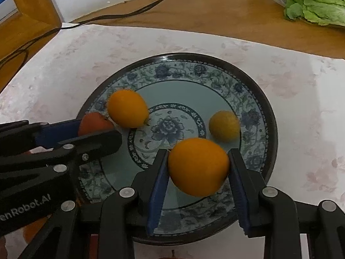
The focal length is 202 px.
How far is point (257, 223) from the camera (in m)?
0.065
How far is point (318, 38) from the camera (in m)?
0.251
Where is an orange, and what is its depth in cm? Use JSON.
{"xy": [197, 166], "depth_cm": 10.1}
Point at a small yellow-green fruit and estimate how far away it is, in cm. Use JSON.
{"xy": [224, 126], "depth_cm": 14.7}
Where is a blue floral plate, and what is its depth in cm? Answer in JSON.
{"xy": [251, 86], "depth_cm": 17.3}
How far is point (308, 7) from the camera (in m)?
0.271
